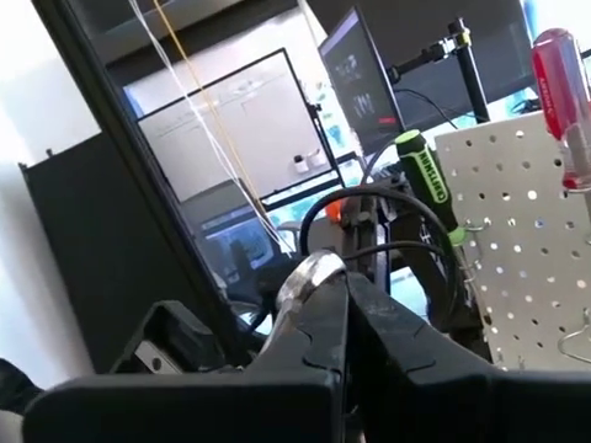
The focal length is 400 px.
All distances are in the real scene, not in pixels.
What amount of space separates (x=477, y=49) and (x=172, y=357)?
349.5 cm

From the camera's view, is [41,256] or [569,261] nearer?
[569,261]

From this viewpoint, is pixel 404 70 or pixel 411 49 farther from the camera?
pixel 411 49

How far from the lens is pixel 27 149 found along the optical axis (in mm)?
2889

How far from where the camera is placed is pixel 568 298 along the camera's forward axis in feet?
1.080

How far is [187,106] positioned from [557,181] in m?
2.773

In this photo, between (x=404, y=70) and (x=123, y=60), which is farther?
(x=123, y=60)

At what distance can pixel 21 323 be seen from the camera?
2468 mm

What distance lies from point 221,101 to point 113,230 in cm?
112.8

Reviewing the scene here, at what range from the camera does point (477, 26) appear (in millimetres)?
3025

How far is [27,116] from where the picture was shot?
2.853 metres

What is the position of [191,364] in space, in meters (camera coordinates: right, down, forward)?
(-0.061, 0.085, 0.236)

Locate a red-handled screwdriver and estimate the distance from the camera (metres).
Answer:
(566,100), 0.220 metres

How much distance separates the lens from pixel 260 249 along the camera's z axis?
262.5 centimetres

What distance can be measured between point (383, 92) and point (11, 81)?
2958 mm

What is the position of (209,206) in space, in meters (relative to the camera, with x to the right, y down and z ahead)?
(-0.559, -0.101, 2.623)

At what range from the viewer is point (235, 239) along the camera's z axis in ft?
8.631

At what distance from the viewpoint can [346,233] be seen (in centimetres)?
42.8
